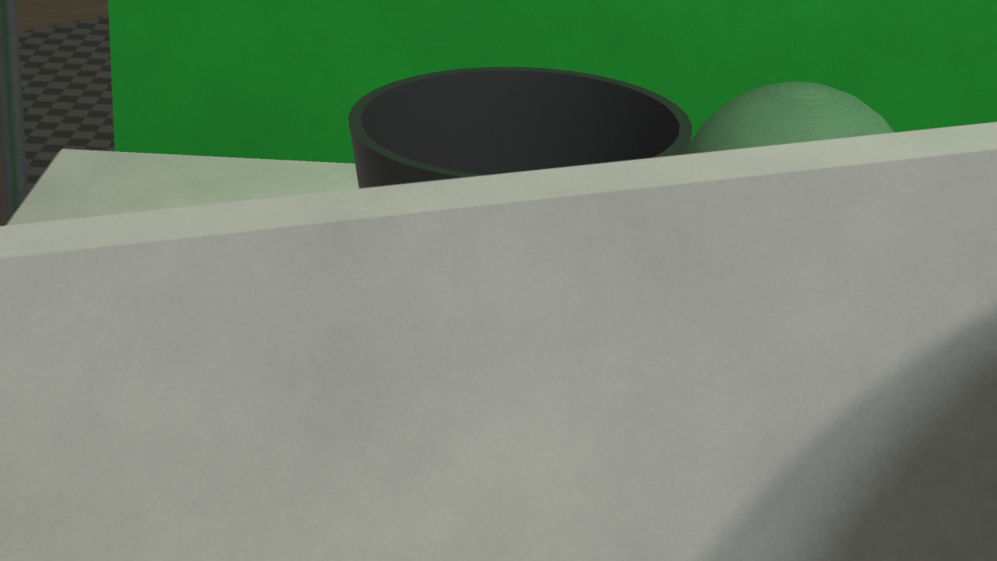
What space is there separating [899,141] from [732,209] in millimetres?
39

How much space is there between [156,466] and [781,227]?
11.8 centimetres

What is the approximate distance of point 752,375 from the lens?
0.413m

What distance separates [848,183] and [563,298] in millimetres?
56

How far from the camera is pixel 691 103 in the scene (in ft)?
2.783

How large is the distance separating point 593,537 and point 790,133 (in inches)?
8.19

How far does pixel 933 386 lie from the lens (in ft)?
1.406

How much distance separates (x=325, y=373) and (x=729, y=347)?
76mm

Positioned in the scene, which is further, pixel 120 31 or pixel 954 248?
pixel 120 31

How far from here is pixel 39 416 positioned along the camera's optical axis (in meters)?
0.366

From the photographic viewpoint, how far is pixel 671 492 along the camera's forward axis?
41.7 cm

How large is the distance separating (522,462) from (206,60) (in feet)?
1.577

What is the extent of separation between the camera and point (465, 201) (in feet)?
1.251

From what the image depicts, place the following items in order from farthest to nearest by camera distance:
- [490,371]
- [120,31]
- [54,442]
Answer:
[120,31] → [490,371] → [54,442]

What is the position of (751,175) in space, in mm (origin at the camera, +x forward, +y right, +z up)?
(396, 44, 18)

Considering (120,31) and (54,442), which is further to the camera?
(120,31)

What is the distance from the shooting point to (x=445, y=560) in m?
0.405

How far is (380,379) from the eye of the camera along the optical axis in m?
0.386

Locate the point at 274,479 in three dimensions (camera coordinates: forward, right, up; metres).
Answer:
(0.386, -0.038, -0.034)

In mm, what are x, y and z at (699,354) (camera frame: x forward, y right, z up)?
(407, 36, -13)

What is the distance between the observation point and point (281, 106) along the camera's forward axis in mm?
860

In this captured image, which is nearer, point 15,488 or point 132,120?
point 15,488

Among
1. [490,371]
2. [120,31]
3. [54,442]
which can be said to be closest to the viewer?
[54,442]
